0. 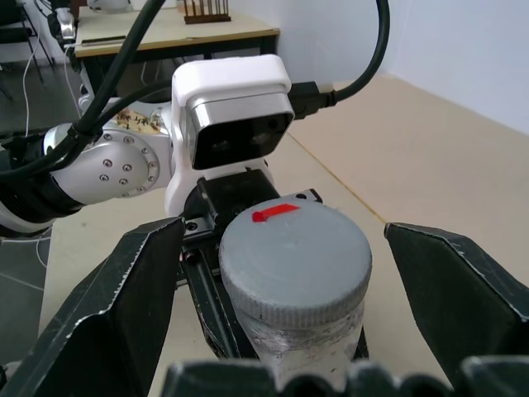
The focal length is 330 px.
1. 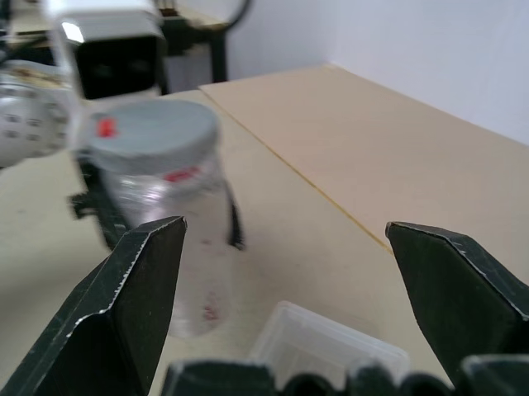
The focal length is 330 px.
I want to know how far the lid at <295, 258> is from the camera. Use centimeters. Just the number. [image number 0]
9.8
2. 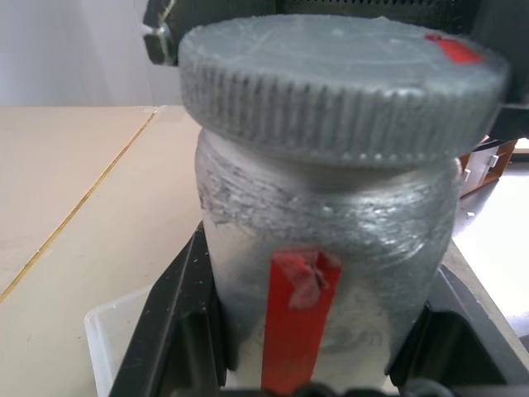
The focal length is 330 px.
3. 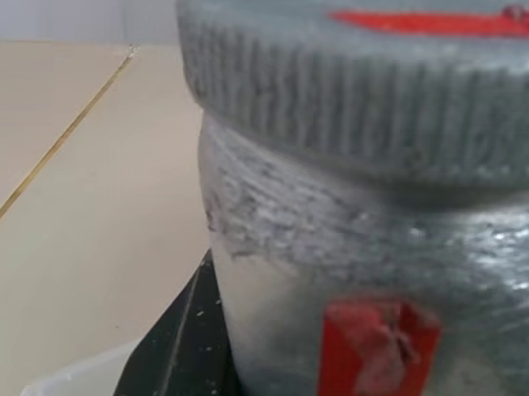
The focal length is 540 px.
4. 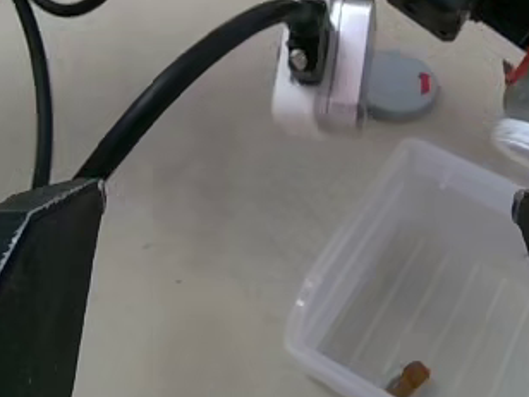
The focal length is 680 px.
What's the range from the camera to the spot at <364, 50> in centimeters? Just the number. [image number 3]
4.9
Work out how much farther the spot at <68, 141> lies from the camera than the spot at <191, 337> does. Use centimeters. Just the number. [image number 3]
39.4
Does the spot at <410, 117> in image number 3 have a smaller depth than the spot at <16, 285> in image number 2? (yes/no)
yes
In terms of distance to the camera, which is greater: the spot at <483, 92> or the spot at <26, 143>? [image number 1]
spot at <483, 92>
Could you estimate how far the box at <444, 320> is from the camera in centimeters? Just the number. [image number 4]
29.3
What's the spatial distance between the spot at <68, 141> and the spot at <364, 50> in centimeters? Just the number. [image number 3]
44.7
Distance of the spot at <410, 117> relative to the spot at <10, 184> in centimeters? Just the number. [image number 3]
41.1
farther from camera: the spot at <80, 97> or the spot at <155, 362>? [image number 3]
spot at <80, 97>
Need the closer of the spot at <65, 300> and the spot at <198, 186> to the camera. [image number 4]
spot at <65, 300>
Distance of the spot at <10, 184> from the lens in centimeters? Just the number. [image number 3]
40.9
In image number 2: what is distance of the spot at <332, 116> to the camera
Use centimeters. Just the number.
4.7
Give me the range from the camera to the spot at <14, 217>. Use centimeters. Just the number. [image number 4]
7.6
